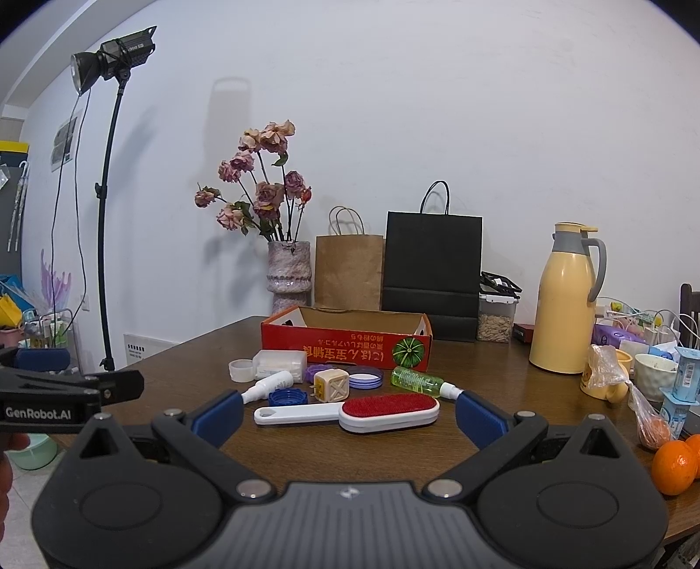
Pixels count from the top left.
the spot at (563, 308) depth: 55 cm
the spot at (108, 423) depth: 7 cm
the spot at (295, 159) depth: 94 cm
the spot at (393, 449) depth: 34 cm
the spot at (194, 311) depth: 113 cm
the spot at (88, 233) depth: 123 cm
